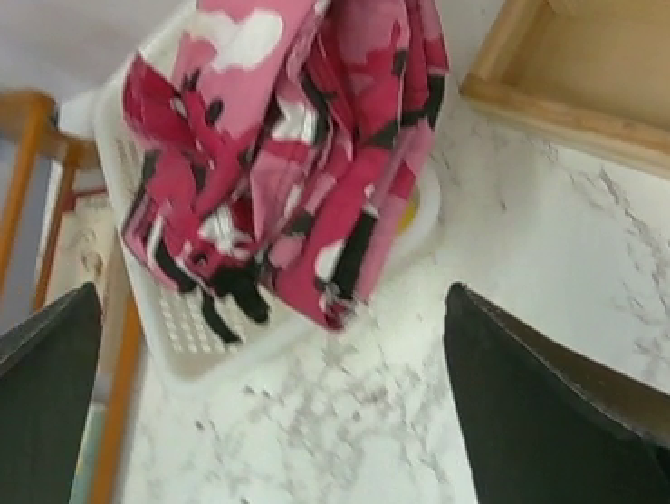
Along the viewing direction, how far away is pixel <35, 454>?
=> It's about 10.8 centimeters away.
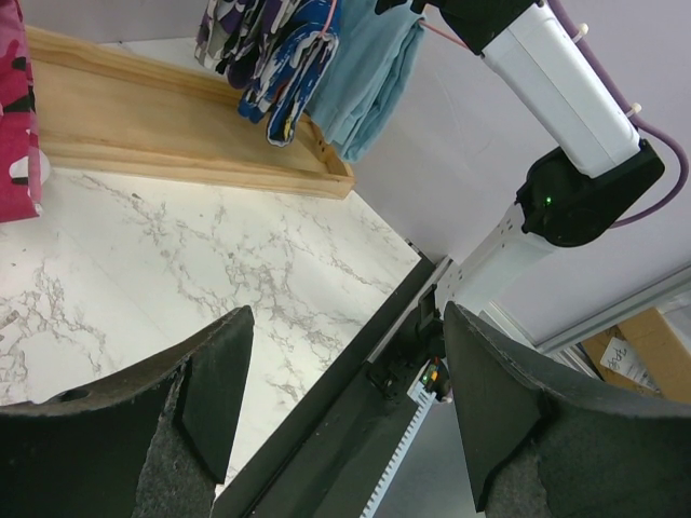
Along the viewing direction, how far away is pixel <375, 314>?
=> It's about 74.9 centimeters away.
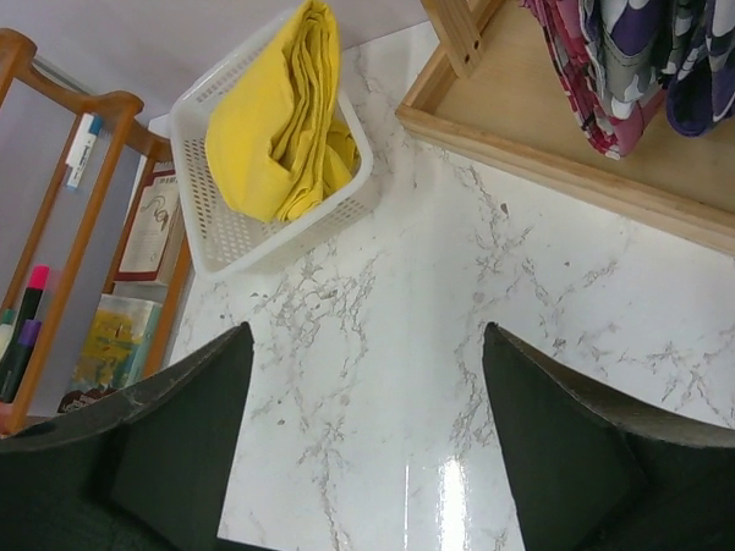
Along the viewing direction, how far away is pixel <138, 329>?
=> It's about 71.1 centimeters away.
